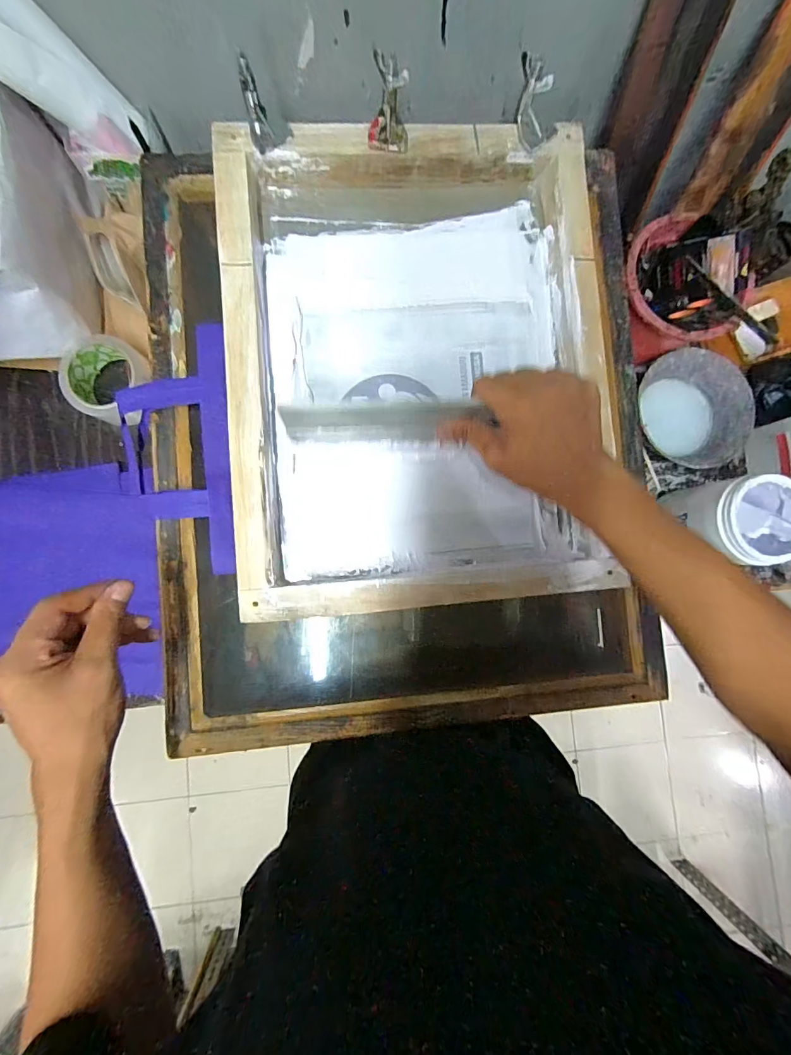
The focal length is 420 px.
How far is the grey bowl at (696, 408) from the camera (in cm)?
58.2
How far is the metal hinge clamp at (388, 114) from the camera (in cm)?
37.5
